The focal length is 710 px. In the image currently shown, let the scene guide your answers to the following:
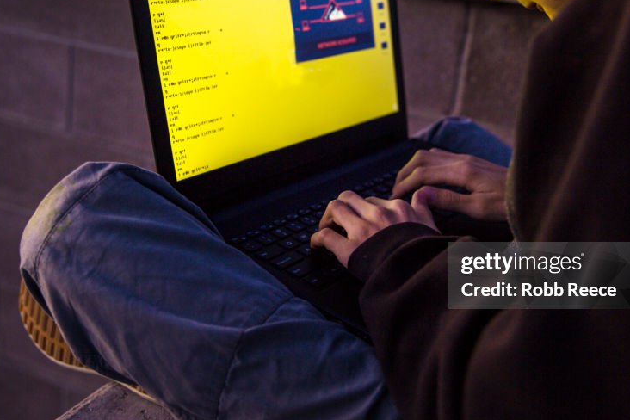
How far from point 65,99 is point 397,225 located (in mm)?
1527

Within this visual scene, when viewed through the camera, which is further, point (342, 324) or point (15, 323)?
point (15, 323)

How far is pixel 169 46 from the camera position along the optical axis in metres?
0.80

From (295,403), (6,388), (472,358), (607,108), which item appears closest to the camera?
(607,108)

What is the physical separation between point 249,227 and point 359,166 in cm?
29

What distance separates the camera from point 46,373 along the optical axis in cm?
231

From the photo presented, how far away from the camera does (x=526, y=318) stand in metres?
0.47

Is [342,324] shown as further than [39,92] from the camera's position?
No

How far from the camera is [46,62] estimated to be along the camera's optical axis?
1972mm

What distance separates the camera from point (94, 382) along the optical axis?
224cm

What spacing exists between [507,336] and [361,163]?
637 millimetres

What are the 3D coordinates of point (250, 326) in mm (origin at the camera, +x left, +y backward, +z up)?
(56, -631, -102)

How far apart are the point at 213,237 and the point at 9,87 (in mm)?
1600

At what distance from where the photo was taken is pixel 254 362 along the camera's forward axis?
0.62 meters

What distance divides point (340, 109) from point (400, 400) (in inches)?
23.7

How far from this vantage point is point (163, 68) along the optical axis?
0.80m

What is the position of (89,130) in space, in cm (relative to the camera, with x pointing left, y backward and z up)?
(61, -198, 22)

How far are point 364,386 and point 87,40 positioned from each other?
5.05 ft

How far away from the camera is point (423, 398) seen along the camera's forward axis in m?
0.55

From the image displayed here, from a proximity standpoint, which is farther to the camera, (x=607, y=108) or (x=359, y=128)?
(x=359, y=128)

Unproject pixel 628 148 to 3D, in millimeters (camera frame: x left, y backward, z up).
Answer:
(-193, -423, 38)

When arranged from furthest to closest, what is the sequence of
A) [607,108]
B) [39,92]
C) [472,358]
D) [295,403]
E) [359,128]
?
[39,92]
[359,128]
[295,403]
[472,358]
[607,108]

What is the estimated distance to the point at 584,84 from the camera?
0.46m
